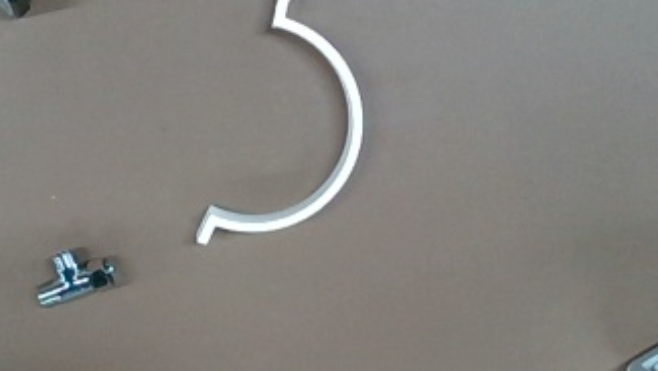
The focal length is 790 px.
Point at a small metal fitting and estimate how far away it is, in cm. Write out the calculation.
Pixel: (77, 280)
Edges: (47, 282), (110, 261)
Span in the image = √((110 − 47)² + (282 − 261)²) = 66 px
True span ≈ 5.4 cm
Depth = focal length × true span ÷ span in the image = 790 × 5.4 ÷ 66 = 64.6 cm
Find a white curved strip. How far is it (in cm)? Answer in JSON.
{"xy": [225, 219], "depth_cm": 60.1}
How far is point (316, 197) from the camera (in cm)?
59.3
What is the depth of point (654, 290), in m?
0.620
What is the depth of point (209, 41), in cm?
58.4
